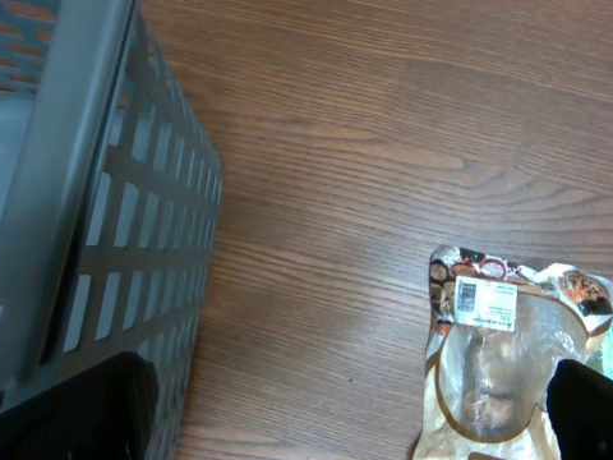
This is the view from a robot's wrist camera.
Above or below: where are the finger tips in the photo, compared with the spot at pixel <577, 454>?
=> above
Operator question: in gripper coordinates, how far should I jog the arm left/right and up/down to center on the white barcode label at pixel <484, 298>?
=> right by 0.111 m, down by 0.127 m
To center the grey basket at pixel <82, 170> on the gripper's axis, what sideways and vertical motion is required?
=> left by 0.067 m, up by 0.040 m
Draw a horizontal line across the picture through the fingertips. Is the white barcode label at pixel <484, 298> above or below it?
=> above
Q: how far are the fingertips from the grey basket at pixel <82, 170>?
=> 0.084 m
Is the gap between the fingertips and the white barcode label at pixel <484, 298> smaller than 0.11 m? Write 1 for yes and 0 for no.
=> 0
